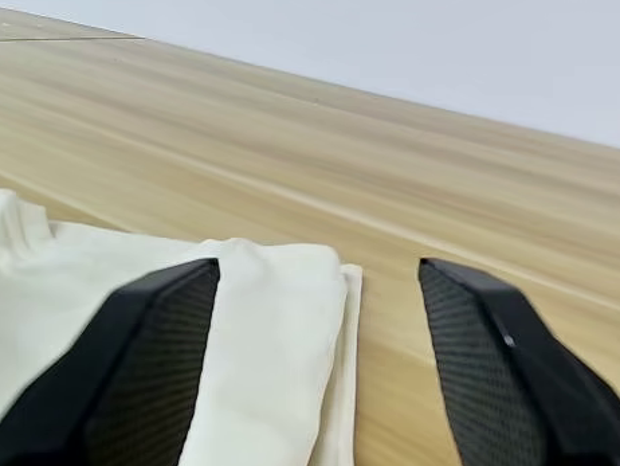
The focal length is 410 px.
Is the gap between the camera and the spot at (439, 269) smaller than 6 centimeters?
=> No.
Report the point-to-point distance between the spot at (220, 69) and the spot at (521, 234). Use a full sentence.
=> The segment joining the spot at (220, 69) and the spot at (521, 234) has a length of 50 centimeters.
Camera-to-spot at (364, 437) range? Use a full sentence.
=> The distance from the camera to the spot at (364, 437) is 17 centimeters.
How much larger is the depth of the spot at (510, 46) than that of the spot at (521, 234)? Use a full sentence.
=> The depth of the spot at (510, 46) minus the depth of the spot at (521, 234) comes out to 20 centimeters.
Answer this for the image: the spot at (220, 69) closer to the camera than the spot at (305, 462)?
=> No.
